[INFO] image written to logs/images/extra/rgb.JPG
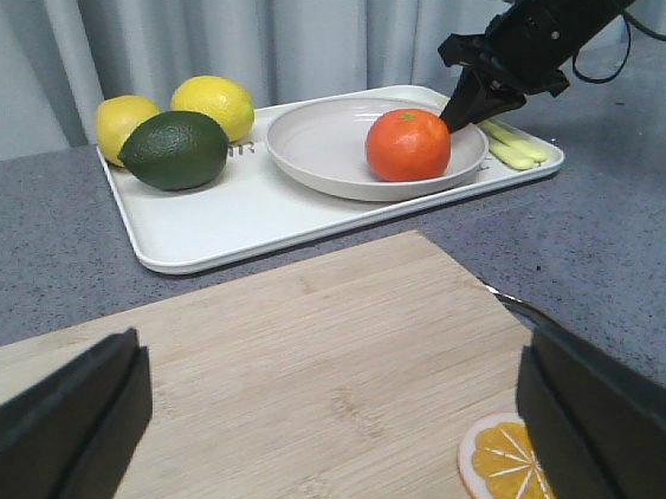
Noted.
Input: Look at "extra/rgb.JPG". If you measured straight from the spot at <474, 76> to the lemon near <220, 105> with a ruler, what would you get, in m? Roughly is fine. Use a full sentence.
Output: From the spot at <474, 76> to the lemon near <220, 105> it is 0.23 m.
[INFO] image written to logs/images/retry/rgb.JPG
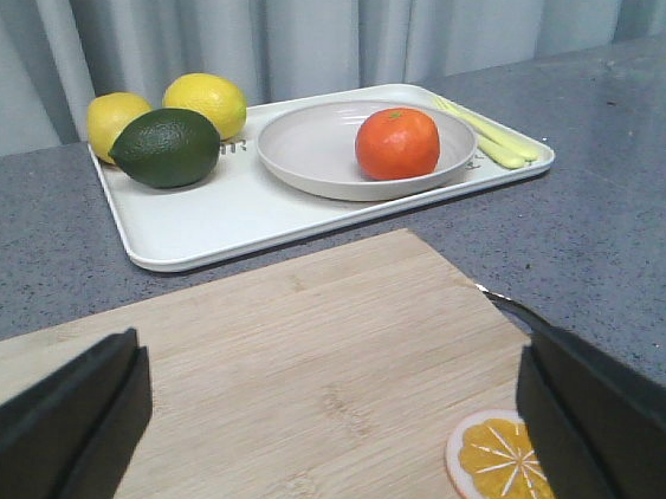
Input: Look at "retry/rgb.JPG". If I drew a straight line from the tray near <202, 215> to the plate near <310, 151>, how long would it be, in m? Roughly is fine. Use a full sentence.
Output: Between the tray near <202, 215> and the plate near <310, 151>, the distance is 0.15 m.
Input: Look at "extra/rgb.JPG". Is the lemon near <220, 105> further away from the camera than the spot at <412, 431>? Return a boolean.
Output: true
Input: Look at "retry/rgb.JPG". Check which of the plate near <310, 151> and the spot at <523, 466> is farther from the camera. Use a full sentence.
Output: When the plate near <310, 151> and the spot at <523, 466> are compared by camera distance, the farther is the plate near <310, 151>.
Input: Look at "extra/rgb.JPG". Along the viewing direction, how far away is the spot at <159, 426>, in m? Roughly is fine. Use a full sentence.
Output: From where the picture was taken, the spot at <159, 426> is about 0.27 m away.
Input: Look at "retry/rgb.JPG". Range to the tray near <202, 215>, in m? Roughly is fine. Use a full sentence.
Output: Relative to the camera, the tray near <202, 215> sits at a depth of 0.45 m.
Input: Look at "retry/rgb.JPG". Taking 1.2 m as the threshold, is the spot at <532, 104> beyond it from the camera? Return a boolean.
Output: false
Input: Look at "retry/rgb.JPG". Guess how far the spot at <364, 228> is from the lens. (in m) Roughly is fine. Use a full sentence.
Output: The scene depth at the spot at <364, 228> is 0.44 m.
